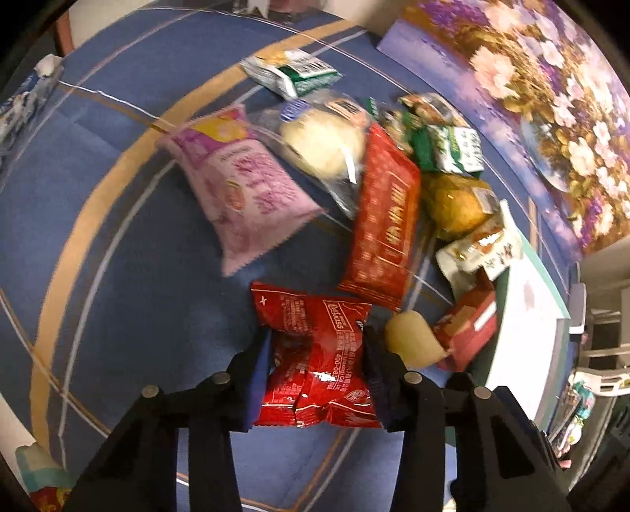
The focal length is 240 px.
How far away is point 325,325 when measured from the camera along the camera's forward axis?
11.2cm

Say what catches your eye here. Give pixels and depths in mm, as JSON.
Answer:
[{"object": "pink packet", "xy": [244, 189], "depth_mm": 110}, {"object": "crinkled red snack packet", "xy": [315, 354], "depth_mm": 101}]

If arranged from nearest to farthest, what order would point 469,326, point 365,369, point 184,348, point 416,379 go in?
point 416,379 < point 365,369 < point 184,348 < point 469,326

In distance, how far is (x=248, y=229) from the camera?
115mm

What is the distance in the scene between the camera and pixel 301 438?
0.130 m

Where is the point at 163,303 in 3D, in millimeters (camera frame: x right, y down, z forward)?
(-88, 20, 121)

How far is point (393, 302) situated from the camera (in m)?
0.157

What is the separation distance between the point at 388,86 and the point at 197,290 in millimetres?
287

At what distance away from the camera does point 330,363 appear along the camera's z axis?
0.101 metres

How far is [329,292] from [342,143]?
90mm

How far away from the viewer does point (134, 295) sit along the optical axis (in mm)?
116

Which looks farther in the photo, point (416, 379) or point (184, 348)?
point (184, 348)

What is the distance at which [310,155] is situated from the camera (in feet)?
0.405

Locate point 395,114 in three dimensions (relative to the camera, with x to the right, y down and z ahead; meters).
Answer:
(0.072, -0.139, 0.174)

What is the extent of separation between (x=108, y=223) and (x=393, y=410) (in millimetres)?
187

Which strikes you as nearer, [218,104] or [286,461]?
[286,461]

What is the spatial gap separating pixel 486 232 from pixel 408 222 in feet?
0.223

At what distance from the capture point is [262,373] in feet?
0.298
